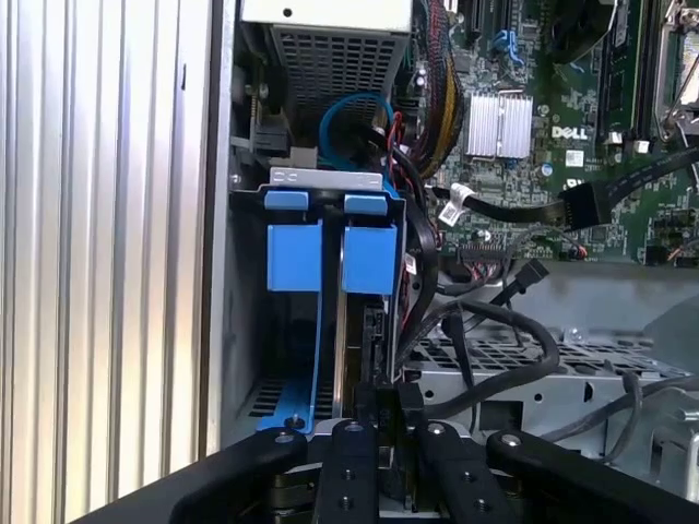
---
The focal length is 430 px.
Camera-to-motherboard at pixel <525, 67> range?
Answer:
About 30.2 cm
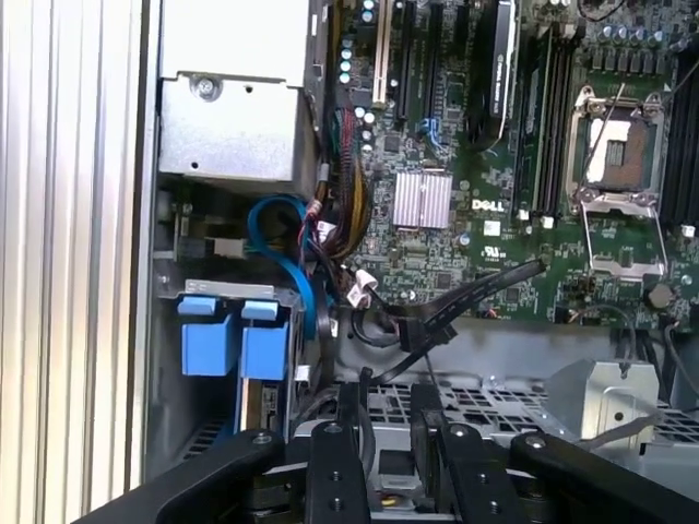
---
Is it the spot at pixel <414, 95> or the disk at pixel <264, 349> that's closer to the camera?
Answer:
The disk at pixel <264, 349>
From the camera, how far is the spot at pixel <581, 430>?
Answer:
About 28.0 cm
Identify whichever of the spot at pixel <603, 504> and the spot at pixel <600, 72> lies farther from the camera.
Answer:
The spot at pixel <600, 72>
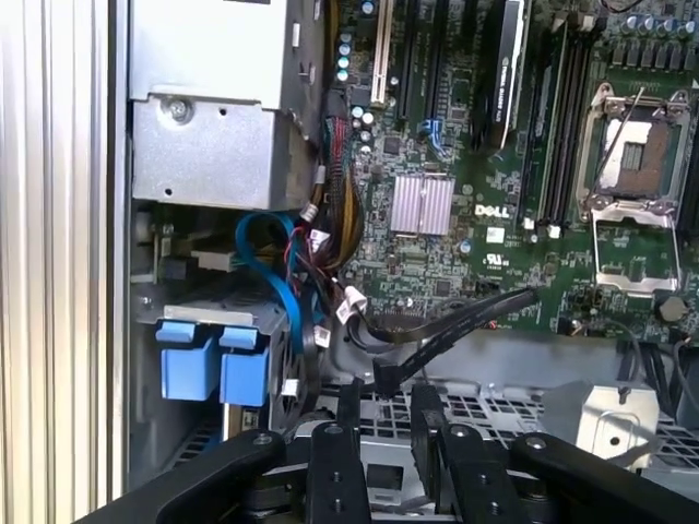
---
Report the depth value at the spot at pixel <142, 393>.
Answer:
About 22.9 cm
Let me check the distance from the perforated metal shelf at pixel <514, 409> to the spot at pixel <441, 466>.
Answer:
About 26.4 cm
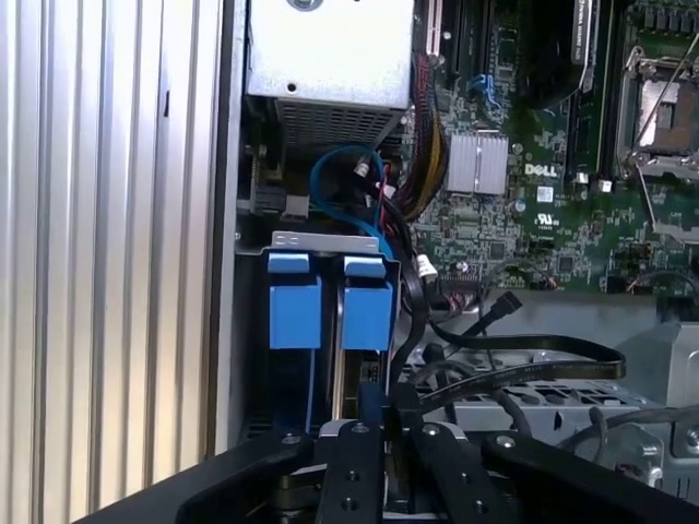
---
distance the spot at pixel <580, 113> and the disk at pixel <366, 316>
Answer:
About 25.1 cm
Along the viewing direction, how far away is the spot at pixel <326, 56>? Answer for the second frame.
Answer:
About 32.6 cm
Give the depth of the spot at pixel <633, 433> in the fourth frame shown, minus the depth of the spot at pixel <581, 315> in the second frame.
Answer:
-13.8 cm
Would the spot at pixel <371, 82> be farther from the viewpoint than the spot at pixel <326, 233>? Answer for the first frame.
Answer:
Yep
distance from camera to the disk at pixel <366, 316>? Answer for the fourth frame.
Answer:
About 18.1 cm
